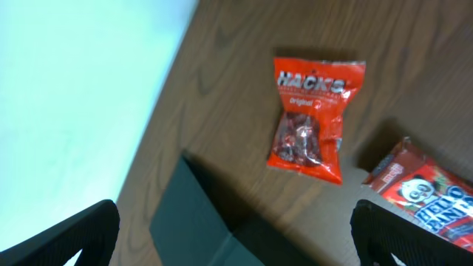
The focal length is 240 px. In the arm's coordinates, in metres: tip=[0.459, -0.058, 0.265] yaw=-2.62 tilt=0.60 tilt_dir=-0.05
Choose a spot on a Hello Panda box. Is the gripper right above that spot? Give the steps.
Hello Panda box: at (423, 188)
Where the gripper would land: (330, 139)
Gap right in the picture ≈ 0.097 m
Gap up in the picture ≈ -0.041 m
Picture right, in the arm's axes = (cos(yaw), sin(yaw)) = (cos(-2.62), sin(-2.62)) = (-0.867, -0.498)
Picture up, in the arm's axes = (-sin(yaw), cos(yaw)) = (0.498, -0.867)
Move = gap right × picture right + gap up × picture up = 0.097 × (-0.867, -0.498) + (-0.041) × (0.498, -0.867) = (-0.105, -0.013) m
Goal = tip + move = (0.459, -0.058) + (-0.105, -0.013) = (0.354, -0.071) m
Length of the move = √((-0.105)² + (-0.013)²) = 0.106 m
Lined up (within 0.02 m)? 0.106 ≥ 0.02, so no
